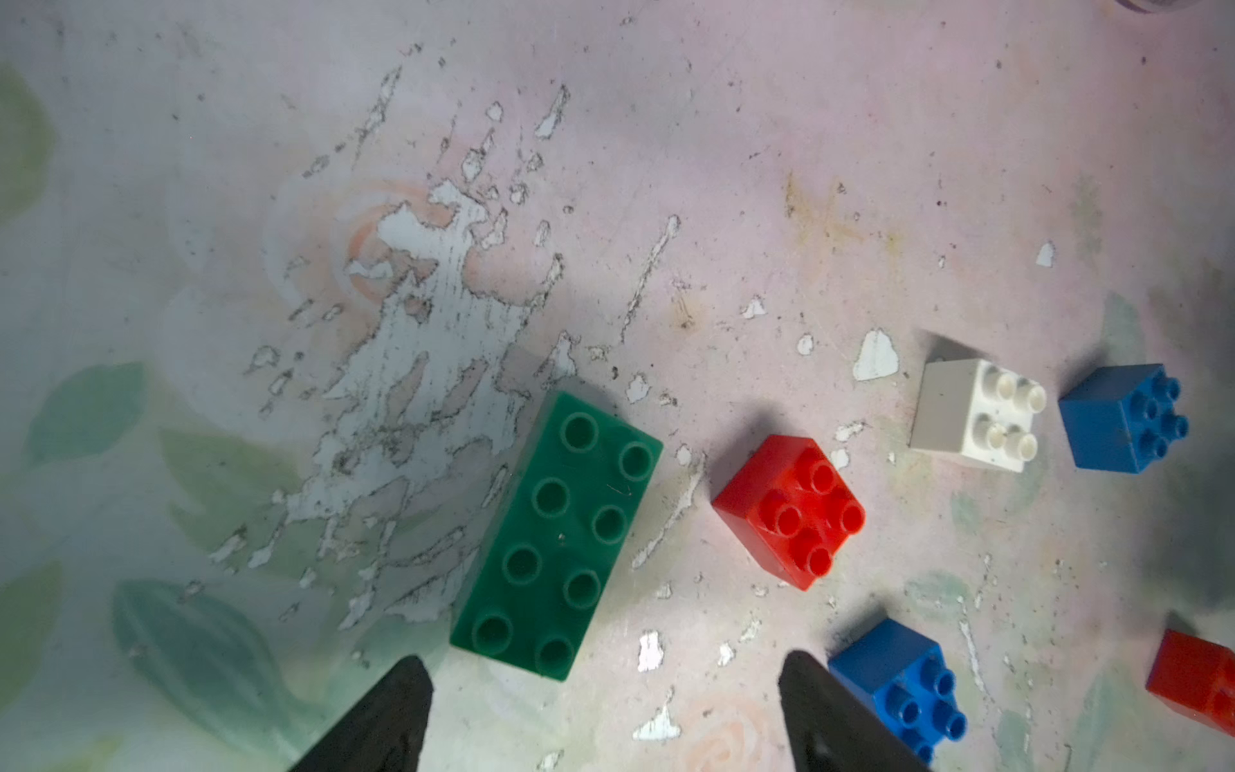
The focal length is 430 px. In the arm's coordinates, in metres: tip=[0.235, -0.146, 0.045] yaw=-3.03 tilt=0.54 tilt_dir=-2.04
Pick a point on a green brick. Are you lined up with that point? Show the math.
Green brick: at (558, 534)
Where the gripper would land: (585, 624)
Gap right in the picture ~ -0.006 m
Gap up in the picture ~ 0.023 m
Picture right, in the arm's axes = (cos(yaw), sin(yaw)) = (cos(-3.03), sin(-3.03)) = (-0.994, -0.111)
Picture up, in the arm's axes = (-sin(yaw), cos(yaw)) = (0.111, -0.994)
Move = gap right * picture right + gap up * picture up = -0.006 * (-0.994, -0.111) + 0.023 * (0.111, -0.994) = (0.009, -0.022) m
Goal = tip + move = (0.235, -0.146) + (0.009, -0.022) = (0.244, -0.168) m
Length of the move = sqrt(0.009**2 + (-0.022)**2) = 0.024 m
Lined up (within 0.02 m)? 0.024 >= 0.02, so no
